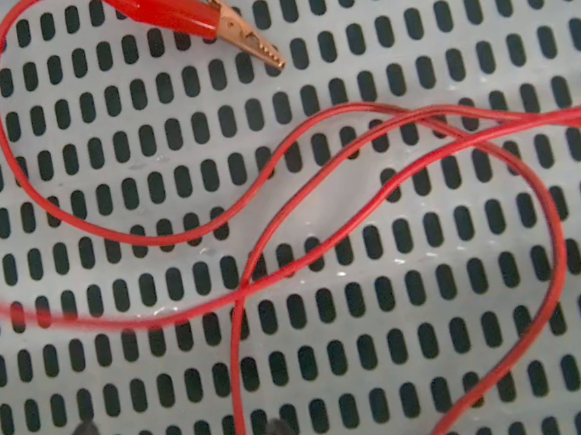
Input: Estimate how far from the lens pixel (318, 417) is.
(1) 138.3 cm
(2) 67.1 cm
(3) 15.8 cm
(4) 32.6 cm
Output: (3)
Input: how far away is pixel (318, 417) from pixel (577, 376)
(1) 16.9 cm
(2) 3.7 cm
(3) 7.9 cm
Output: (3)
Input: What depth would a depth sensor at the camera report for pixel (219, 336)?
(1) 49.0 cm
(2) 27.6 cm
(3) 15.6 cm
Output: (3)
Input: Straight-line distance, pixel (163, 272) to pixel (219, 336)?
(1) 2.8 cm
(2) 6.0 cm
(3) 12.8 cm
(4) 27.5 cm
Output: (1)
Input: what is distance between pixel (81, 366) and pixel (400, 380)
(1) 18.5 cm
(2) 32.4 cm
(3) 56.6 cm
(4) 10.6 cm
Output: (4)
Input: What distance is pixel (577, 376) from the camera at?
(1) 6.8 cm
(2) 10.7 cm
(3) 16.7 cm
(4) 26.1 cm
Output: (3)
